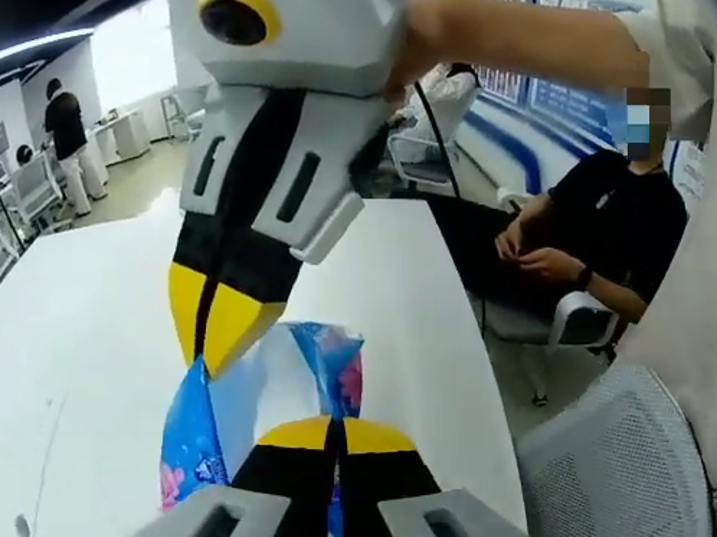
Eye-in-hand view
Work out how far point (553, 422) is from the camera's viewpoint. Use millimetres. Looks like 226 millimetres.
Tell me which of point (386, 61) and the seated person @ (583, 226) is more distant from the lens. Probably the seated person @ (583, 226).
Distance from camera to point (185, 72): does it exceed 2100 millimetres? yep
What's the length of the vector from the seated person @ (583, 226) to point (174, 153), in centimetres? Close to 406.8 centimetres.
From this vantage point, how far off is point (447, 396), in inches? Maybe 11.8 inches.
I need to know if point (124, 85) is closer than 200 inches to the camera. yep
